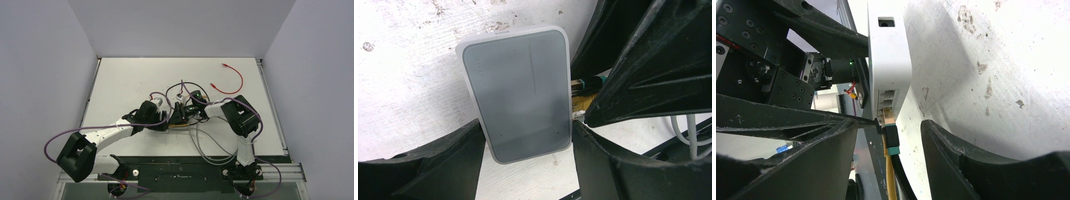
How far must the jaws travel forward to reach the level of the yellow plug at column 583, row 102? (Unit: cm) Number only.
1.0

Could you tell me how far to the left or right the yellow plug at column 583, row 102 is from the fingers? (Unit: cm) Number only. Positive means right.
4.5

